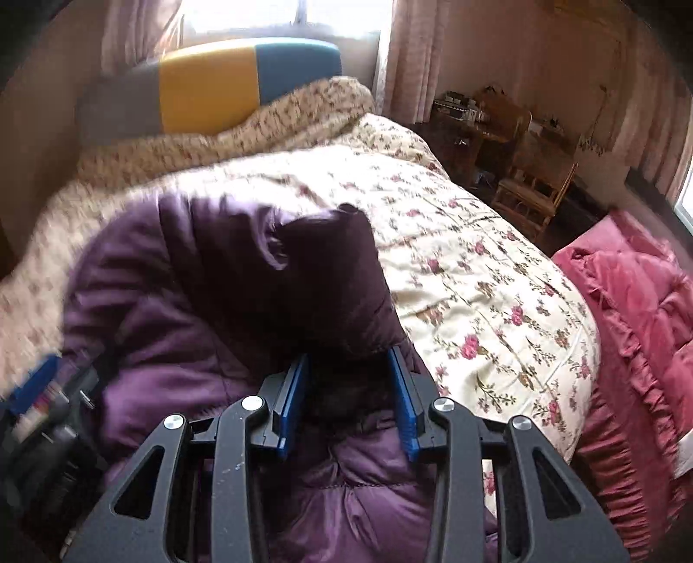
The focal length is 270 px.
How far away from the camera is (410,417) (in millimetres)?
73

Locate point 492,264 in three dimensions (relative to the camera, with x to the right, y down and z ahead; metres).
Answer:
(0.214, -0.040, 0.350)

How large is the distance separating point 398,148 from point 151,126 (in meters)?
0.883

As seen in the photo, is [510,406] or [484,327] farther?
[484,327]

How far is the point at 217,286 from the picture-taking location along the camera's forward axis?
0.109 metres

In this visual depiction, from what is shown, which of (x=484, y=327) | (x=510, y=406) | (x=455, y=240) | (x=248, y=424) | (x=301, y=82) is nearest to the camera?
(x=248, y=424)

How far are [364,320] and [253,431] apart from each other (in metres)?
0.061

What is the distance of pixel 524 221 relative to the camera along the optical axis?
121.7 centimetres

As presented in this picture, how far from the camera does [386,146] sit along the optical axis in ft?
2.671

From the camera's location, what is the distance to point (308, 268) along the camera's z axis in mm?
97

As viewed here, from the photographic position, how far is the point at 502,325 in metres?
0.274

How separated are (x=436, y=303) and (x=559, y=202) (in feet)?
5.122

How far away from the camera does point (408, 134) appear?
2.611ft

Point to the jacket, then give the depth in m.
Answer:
(329, 282), 0.098 m

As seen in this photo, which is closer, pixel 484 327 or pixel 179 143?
pixel 484 327

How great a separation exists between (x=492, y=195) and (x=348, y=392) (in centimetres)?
169.3

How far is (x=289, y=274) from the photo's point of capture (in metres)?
0.099

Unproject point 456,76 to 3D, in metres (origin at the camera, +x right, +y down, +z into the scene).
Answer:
(0.756, -1.497, 1.270)
